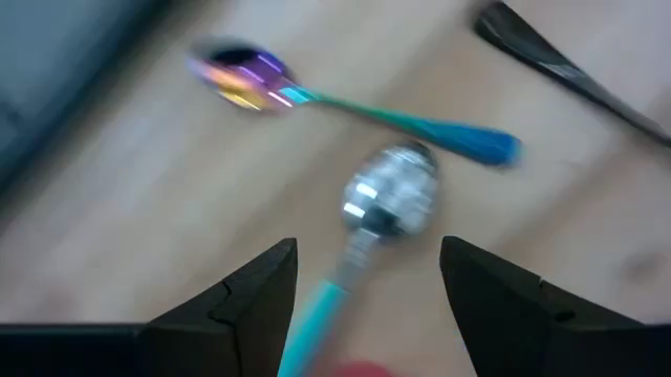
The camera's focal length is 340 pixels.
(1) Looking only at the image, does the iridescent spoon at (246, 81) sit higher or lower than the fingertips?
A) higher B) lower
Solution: A)
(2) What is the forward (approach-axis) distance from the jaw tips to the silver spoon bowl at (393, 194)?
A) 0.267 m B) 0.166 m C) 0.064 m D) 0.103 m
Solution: C)
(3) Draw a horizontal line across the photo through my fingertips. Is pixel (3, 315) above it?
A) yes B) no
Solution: B)
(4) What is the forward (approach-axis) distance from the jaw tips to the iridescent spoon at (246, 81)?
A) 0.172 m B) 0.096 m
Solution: B)
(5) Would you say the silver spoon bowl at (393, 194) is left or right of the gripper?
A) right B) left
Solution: A)
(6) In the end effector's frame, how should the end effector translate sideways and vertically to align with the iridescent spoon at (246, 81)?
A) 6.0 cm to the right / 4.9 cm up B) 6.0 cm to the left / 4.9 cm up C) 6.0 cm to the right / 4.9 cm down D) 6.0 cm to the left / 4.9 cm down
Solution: B)
